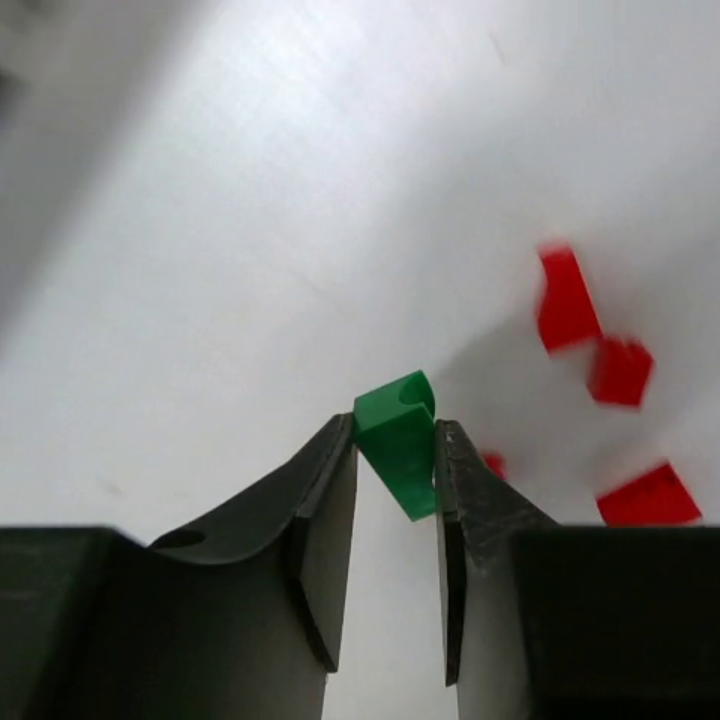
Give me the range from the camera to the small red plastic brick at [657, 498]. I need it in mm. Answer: Approx. 214 mm
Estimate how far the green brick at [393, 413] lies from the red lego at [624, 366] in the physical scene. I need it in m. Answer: Approx. 0.093 m
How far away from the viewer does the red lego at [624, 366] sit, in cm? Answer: Approx. 19.6 cm
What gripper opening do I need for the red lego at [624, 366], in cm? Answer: Approx. 1.8 cm
